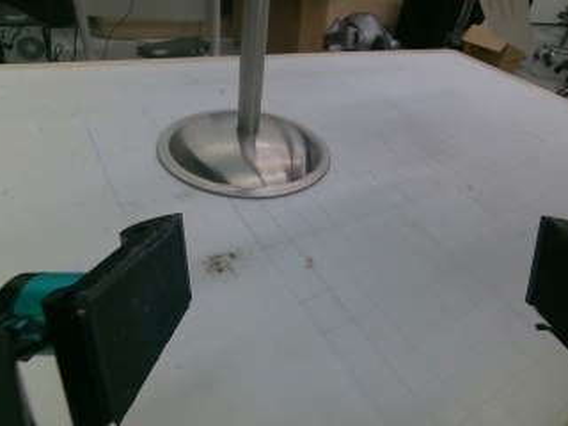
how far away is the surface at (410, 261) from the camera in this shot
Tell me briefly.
Looks like 25.9 centimetres.
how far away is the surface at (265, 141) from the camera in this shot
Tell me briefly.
Looks like 35.1 centimetres.
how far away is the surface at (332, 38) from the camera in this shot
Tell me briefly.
Looks like 246.4 centimetres.
